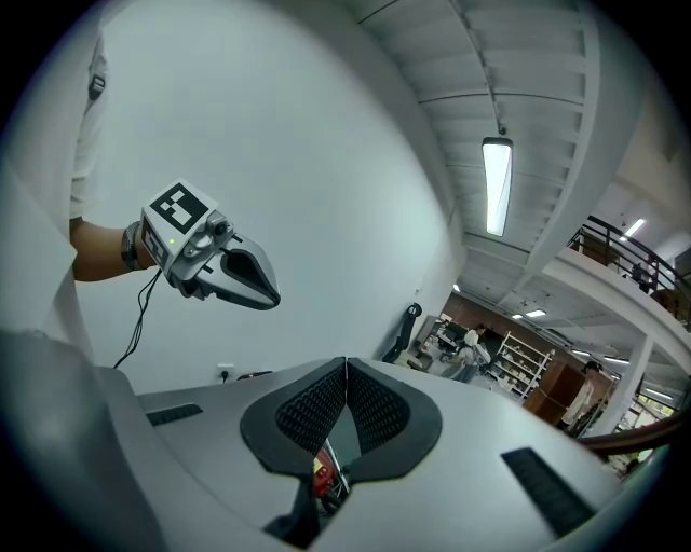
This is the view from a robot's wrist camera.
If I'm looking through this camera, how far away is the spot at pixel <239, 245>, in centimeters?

Somewhere near 19.9 centimeters.

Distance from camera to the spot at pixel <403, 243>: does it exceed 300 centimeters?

No

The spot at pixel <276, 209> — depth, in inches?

Somewhere near 24.8 inches.

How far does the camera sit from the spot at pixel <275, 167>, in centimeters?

It's roughly 55.3 centimeters from the lens.

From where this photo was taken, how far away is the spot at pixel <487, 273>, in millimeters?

Somewhere near 3312 millimeters.

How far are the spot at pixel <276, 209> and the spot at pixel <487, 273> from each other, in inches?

Looks like 182.6 inches.

